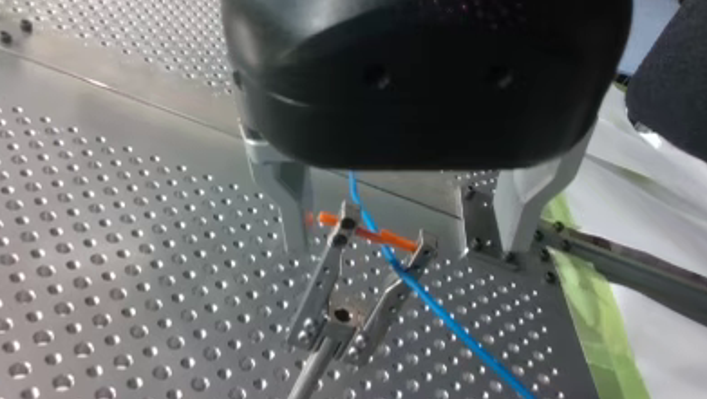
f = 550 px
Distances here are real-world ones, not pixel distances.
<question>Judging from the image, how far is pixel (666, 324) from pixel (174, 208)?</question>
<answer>0.431m.</answer>
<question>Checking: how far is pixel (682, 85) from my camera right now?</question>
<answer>0.968m.</answer>
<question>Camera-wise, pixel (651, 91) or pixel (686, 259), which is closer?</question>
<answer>Pixel (686, 259).</answer>
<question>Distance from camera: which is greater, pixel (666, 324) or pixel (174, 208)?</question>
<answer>Pixel (666, 324).</answer>
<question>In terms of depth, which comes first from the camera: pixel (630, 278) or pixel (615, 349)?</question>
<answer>Pixel (615, 349).</answer>
